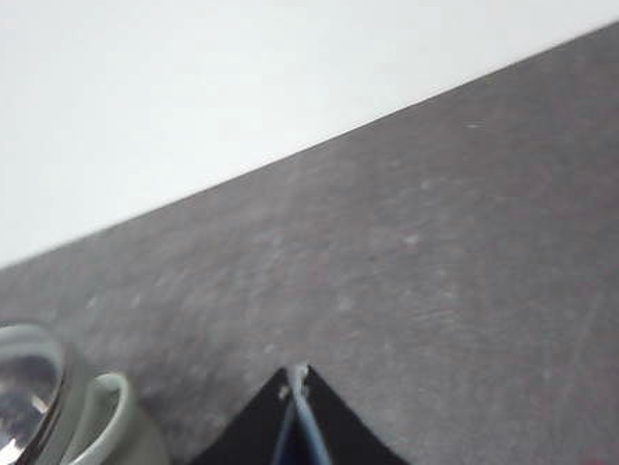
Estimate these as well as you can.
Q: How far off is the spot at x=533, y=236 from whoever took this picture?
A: 48.5cm
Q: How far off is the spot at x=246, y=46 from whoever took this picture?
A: 75.0cm
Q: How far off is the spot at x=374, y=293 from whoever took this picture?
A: 52.0cm
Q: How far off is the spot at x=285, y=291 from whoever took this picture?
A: 58.4cm
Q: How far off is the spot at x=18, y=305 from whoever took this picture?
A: 84.7cm
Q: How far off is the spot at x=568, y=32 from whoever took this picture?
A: 70.7cm
